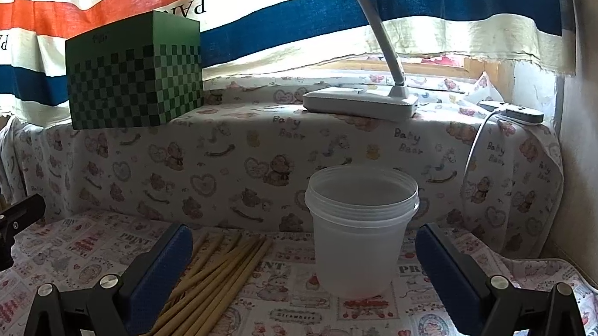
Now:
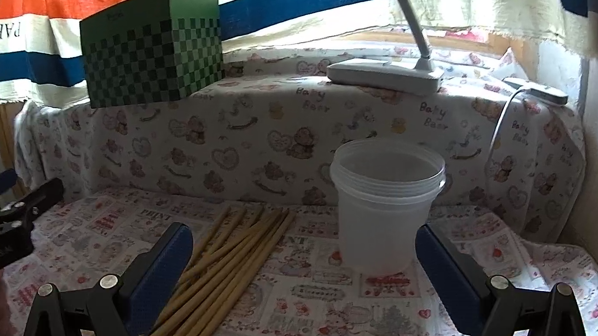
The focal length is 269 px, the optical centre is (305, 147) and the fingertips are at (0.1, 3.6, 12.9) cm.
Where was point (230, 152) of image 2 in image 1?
[207, 178]
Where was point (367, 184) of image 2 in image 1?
[341, 209]
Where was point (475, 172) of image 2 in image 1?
[451, 195]
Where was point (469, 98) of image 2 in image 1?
[443, 123]
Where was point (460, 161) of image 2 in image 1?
[436, 185]
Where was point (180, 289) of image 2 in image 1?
[163, 309]
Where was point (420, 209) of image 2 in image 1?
[395, 232]
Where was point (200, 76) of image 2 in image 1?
[180, 102]
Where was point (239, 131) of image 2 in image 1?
[217, 158]
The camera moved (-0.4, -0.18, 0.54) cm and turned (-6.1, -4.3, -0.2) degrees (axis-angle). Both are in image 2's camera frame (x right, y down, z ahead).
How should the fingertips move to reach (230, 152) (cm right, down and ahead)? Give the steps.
In image 1: (207, 178)
Lens distortion: small
With the camera's turn undone = (207, 178) rotated by (6.1, 4.3, 0.2) degrees = (230, 149)
Shift in y = 149 - 152 = -3 px, too small to triangulate
Estimated depth ≈ 31.5 cm
Right of the camera ≈ -9.0 cm
Down from the camera ≈ 0.6 cm
From the fingertips = (right, down, depth) - fingertips = (-9.0, 0.6, 31.5) - (0.1, 3.6, 12.9) = (-9.1, -3.0, 18.6) cm
Is that point where the fingertips would close? no
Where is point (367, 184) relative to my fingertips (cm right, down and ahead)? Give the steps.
In image 1: (341, 209)
Lens distortion: small
With the camera's turn undone = (341, 209) rotated by (6.1, 4.3, 0.2) degrees = (361, 180)
Shift in x = 361 - 367 = -6 px, too small to triangulate
Estimated depth ≈ 18.4 cm
Right of the camera ≈ 4.4 cm
Down from the camera ≈ 2.6 cm
From the fingertips = (right, down, depth) - fingertips = (4.4, 2.6, 18.4) - (0.1, 3.6, 12.9) = (4.3, -1.0, 5.5) cm
Is that point where the fingertips would close? no
